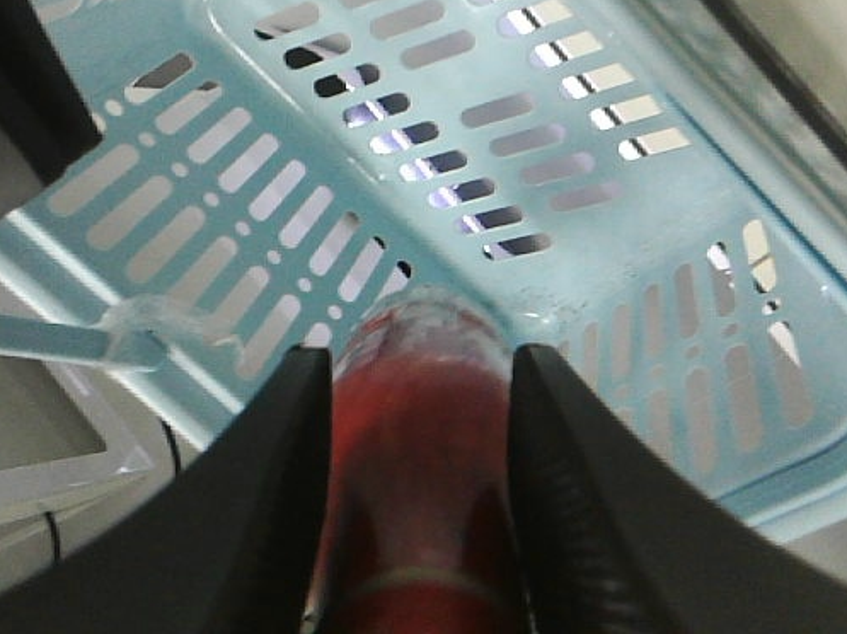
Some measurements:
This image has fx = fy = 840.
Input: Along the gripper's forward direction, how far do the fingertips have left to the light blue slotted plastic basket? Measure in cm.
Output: Approx. 26.1 centimeters.
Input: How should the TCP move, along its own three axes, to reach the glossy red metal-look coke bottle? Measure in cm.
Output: Left: 0.0 centimeters, down: 0.1 centimeters, back: 2.6 centimeters.
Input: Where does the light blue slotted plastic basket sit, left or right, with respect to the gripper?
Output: Left.
